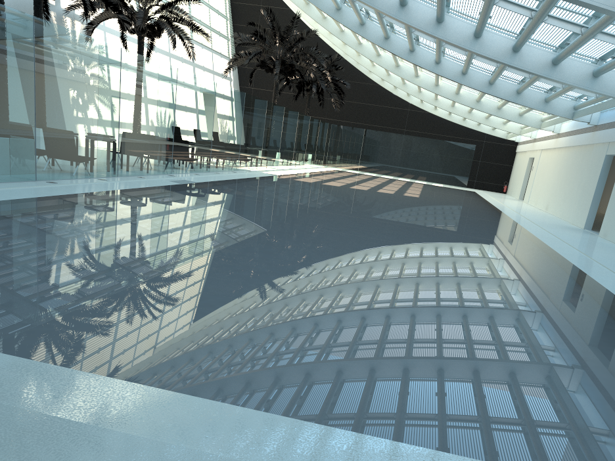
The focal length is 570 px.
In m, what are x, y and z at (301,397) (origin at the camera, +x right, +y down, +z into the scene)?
(-0.04, 0.95, 3.19)

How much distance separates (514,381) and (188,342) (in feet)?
7.55

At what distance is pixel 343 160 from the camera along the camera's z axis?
39.2 metres

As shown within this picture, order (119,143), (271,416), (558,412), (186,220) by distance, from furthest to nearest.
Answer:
1. (119,143)
2. (186,220)
3. (558,412)
4. (271,416)

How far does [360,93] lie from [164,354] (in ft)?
124

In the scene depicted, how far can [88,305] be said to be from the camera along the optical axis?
14.2ft

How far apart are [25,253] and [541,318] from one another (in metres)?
5.23

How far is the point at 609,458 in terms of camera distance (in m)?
2.95

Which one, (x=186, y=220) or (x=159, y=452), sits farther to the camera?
(x=186, y=220)

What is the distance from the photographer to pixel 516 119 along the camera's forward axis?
26051mm

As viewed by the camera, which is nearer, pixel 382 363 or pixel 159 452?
pixel 159 452

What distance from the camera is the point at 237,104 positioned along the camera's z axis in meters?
20.7

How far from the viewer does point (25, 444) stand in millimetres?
2264

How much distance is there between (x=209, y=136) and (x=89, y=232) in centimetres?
1188

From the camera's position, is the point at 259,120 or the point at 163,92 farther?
the point at 259,120

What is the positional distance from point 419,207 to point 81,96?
1003 cm

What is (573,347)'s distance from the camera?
16.5ft

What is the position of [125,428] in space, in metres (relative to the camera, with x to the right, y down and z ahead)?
(-0.85, 0.91, 2.54)

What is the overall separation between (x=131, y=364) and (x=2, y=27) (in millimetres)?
8226

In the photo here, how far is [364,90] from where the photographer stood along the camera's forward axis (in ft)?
130

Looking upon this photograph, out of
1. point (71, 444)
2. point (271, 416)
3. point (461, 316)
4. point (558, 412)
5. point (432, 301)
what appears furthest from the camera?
point (432, 301)

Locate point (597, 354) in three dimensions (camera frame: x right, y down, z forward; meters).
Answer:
(2.55, 1.08, 4.90)

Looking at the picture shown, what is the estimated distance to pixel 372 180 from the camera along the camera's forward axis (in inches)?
1195
